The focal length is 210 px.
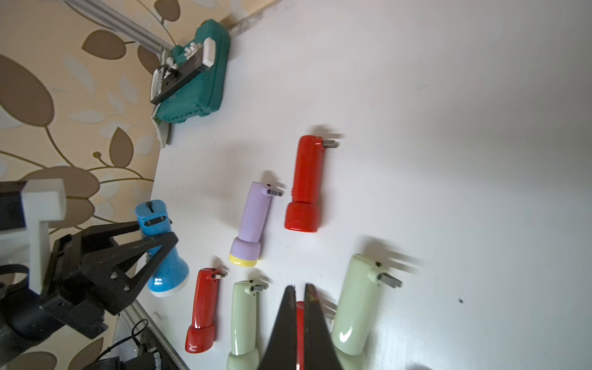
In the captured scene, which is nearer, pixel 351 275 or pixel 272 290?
pixel 351 275

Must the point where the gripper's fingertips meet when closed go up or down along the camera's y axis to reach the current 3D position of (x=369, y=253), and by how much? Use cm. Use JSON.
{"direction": "down", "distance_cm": 2.7}

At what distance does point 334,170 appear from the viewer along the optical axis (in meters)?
0.28

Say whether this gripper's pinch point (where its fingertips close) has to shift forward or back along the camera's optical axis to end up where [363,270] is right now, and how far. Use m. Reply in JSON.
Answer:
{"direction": "forward", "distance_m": 0.120}

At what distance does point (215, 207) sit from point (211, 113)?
0.703 ft

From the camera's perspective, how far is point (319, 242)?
0.28 m

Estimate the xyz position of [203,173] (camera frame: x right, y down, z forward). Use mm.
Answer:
(-222, -18, 474)

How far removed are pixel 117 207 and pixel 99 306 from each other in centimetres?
52.7

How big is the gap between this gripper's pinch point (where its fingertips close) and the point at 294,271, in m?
0.21

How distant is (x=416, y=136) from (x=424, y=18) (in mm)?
137

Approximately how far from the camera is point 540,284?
0.16 meters

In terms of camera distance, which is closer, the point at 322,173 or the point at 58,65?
the point at 322,173

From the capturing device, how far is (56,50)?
1.640ft

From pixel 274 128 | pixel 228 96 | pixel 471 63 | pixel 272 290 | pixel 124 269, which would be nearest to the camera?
pixel 471 63

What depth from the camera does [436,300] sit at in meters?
0.20

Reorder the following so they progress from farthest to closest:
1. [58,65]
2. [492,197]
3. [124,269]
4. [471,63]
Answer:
[58,65] → [124,269] → [471,63] → [492,197]

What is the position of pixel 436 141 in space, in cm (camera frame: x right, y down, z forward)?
(14.4, -3.9, 22.0)

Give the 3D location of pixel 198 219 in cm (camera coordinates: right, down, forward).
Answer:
(-22.6, 8.0, 45.8)

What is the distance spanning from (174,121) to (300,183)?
47.3 centimetres

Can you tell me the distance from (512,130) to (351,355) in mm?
250

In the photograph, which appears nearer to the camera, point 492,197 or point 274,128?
point 492,197

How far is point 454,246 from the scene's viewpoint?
0.650 feet

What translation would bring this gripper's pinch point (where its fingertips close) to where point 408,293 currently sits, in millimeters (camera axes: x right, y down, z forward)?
(110, 57, 119)

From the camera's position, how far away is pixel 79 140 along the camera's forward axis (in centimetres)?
54.1

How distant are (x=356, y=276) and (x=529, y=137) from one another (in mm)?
195

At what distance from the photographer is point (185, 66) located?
461mm

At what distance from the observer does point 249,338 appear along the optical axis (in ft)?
0.99
